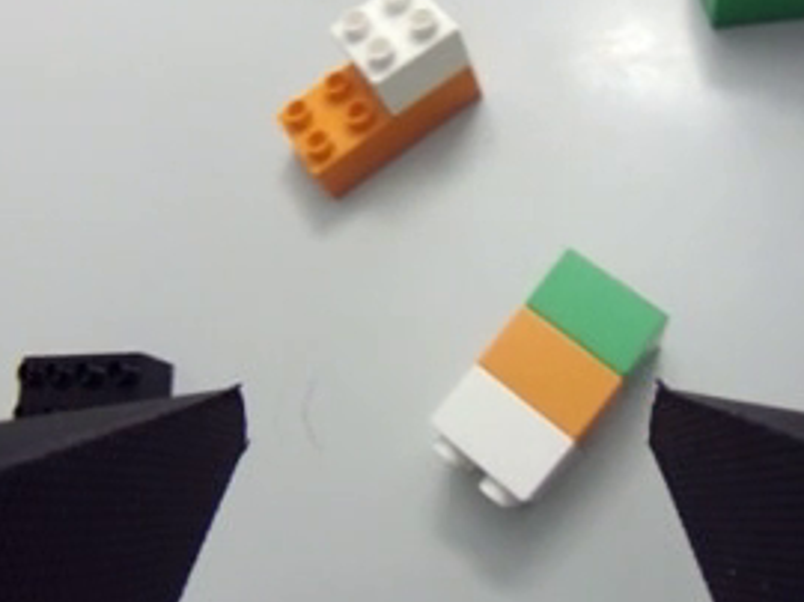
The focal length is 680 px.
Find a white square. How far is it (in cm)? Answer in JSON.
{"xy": [403, 43], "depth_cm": 20.0}
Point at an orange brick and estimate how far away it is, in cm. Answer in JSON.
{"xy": [537, 359], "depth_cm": 16.1}
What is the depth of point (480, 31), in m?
0.243
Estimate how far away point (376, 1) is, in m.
0.211
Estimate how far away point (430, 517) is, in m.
0.183
